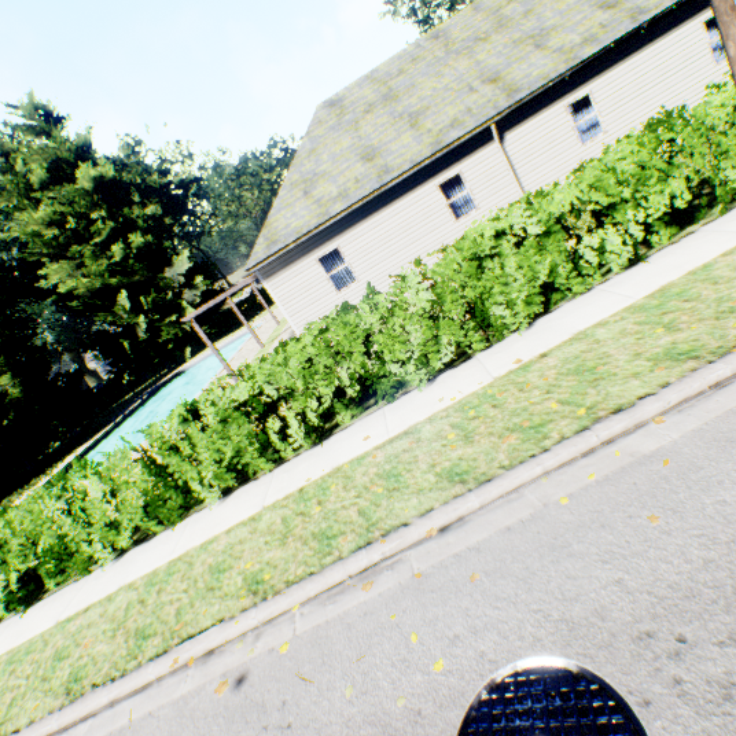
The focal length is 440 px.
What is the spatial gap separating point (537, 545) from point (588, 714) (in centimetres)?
124

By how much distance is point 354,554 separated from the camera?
479cm

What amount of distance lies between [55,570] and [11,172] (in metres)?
43.0

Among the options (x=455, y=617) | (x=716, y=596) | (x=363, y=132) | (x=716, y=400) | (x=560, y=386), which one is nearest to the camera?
(x=716, y=596)

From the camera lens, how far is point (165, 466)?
26.6 feet

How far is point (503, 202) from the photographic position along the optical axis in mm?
15263

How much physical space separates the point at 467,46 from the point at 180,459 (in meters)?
18.0

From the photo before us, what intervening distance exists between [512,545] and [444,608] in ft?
2.57

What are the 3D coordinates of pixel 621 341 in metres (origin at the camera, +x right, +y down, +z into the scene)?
(3.13, -0.34, 5.33)

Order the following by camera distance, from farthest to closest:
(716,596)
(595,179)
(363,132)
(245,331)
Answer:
(245,331) > (363,132) > (595,179) > (716,596)

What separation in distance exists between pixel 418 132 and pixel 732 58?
11309 millimetres

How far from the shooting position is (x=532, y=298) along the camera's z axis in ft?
22.6

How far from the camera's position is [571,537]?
3630 millimetres

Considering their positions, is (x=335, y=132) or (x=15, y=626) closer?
(x=15, y=626)

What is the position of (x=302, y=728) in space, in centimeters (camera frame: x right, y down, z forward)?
(-50, 276, 359)

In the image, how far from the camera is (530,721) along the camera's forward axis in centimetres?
276

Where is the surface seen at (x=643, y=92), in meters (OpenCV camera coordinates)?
(9.39, -9.41, 14.16)

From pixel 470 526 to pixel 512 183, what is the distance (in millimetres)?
14043

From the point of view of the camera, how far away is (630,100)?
14232mm

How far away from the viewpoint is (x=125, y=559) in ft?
26.9

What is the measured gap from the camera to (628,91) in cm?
1413

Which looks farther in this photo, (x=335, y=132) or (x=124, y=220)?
(x=124, y=220)
